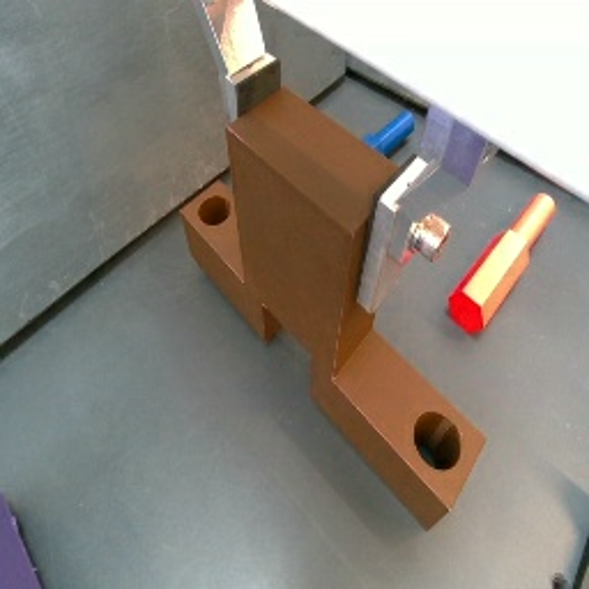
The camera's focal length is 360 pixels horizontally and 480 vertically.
does the spot at pixel x=40, y=447 exceed 16 in in distance from the camera
Return a boolean.
false
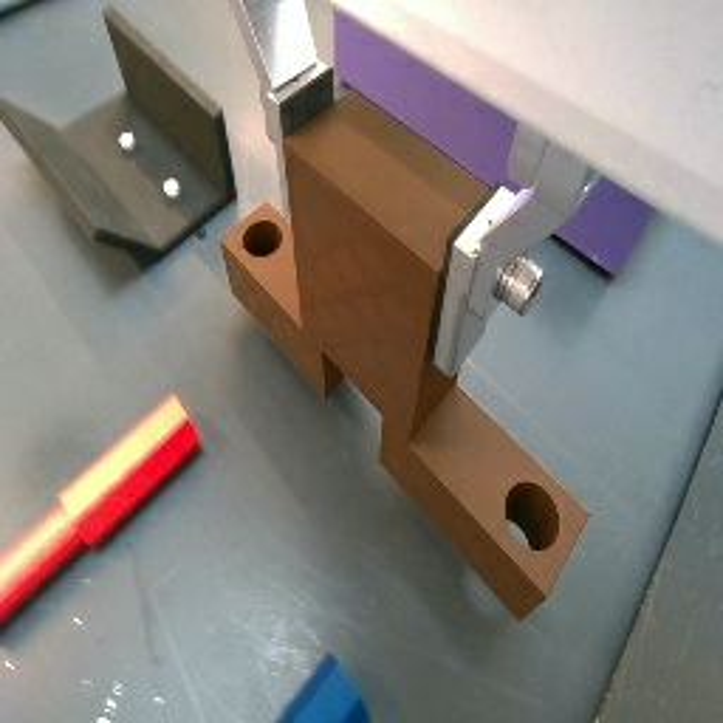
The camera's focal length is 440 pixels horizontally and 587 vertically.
does the spot at pixel x=348, y=639 exceed 5 in in distance from the camera
Return a boolean.
true
